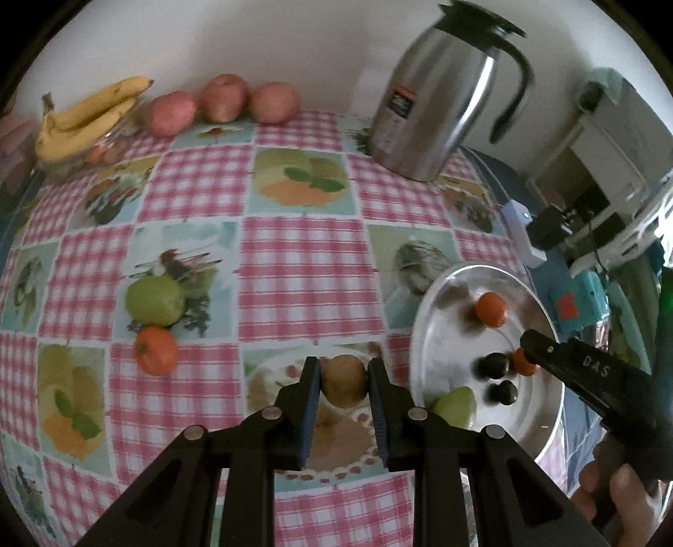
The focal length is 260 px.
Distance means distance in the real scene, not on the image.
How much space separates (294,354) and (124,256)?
19.4 cm

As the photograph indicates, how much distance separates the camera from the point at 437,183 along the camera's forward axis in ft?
1.116

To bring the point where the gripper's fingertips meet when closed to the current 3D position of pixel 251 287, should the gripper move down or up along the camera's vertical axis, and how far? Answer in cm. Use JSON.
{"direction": "up", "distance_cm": 4.2}

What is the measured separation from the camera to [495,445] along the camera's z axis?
0.056m

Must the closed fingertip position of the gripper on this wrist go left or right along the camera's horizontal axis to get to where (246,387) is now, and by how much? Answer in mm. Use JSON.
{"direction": "left", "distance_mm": 71}

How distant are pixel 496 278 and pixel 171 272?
334mm

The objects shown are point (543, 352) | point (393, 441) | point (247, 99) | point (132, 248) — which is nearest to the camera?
point (393, 441)

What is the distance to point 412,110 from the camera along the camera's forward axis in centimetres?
23.8

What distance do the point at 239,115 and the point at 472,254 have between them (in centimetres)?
39.2

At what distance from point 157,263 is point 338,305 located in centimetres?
17.3

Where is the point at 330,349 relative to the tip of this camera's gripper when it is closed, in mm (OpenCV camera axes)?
(-8, 8, 75)

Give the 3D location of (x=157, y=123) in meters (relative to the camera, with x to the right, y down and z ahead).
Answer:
(-0.248, -0.234, 0.225)

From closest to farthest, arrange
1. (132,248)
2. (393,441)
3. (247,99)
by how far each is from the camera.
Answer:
1. (393,441)
2. (132,248)
3. (247,99)

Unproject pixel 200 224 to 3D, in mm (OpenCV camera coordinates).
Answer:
(-136, -69, 219)

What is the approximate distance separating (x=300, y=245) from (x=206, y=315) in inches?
4.18

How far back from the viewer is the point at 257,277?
0.214m

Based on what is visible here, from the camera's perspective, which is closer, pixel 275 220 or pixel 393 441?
pixel 393 441

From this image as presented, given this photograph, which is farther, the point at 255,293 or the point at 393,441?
the point at 255,293

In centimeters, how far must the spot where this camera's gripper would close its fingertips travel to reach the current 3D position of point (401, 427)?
6.2

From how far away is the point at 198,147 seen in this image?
25.8 centimetres

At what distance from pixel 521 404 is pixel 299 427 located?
285mm

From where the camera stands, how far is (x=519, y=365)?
0.228 meters

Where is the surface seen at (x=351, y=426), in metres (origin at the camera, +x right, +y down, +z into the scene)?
(0.008, 0.102, 0.184)

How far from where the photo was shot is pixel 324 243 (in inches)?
9.60

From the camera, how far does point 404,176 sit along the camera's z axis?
32.3 cm

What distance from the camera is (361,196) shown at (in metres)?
0.280

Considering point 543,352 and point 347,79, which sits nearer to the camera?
point 543,352
